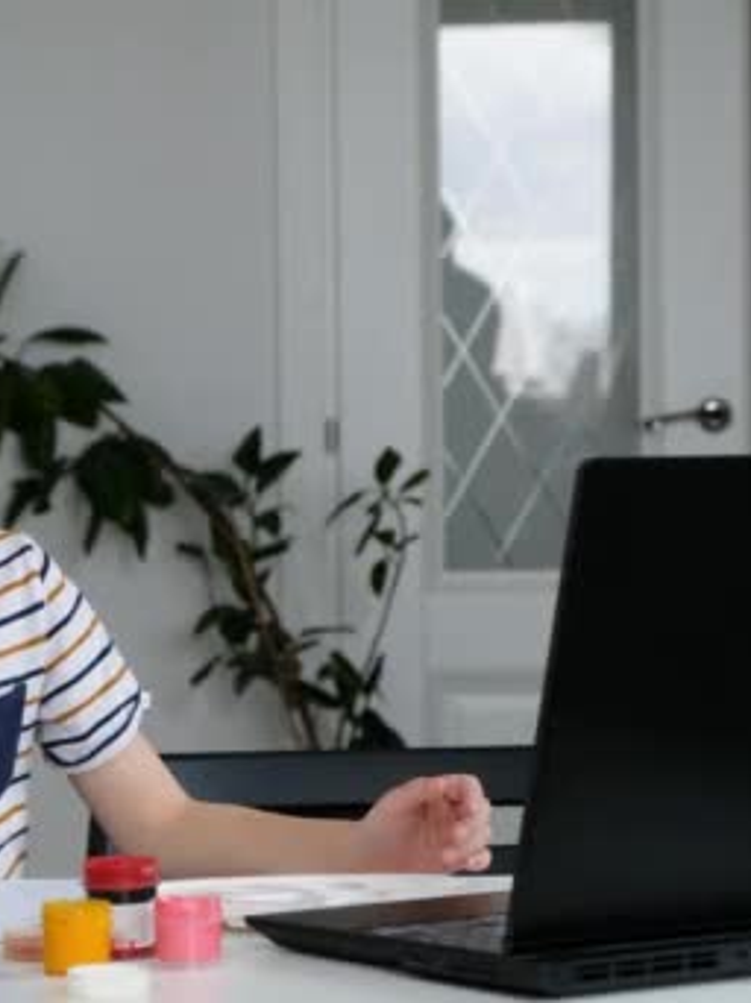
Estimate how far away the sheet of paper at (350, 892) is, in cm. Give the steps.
Edge pixels: (162, 892), (509, 878)
Actual span ≈ 17.3 cm
Span in pixels = √((509 - 162)² + (892 - 878)²) = 347 px
Focal length ≈ 4560 px
Distance = focal length · actual span / span in pixels = 4560 · 17.3 / 347 = 227.3 cm
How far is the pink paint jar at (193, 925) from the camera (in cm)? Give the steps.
Edge pixels: (188, 893), (188, 966)
Actual span ≈ 3.3 cm
Span in pixels = 966 - 893 = 73 px
Distance = focal length · actual span / span in pixels = 4560 · 3.3 / 73 = 206.1 cm
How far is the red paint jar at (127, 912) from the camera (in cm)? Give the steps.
Edge pixels: (121, 853), (121, 959)
Actual span ≈ 4.8 cm
Span in pixels = 959 - 853 = 106 px
Distance = focal length · actual span / span in pixels = 4560 · 4.8 / 106 = 206.5 cm
